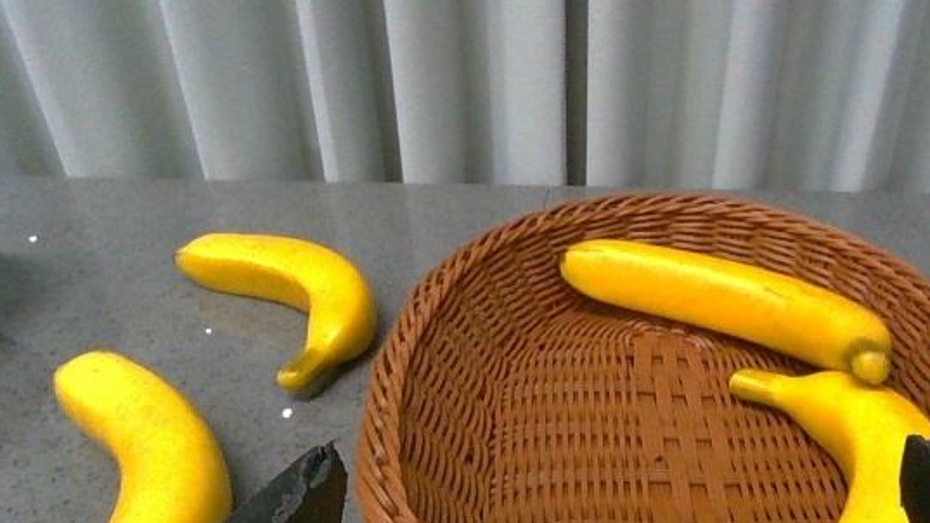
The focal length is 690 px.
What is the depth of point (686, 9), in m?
0.592
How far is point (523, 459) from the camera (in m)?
0.313
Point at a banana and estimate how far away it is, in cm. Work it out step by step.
Position in the image: (781, 312)
Edges: (568, 249), (891, 349)
Size in the image = sqrt((891 - 568)^2 + (349 - 249)^2) = 338 px
True size: about 17.7 cm
Depth = focal length * true size / size in the image = 690 * 17.7 / 338 = 36.1 cm
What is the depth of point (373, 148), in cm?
66.8
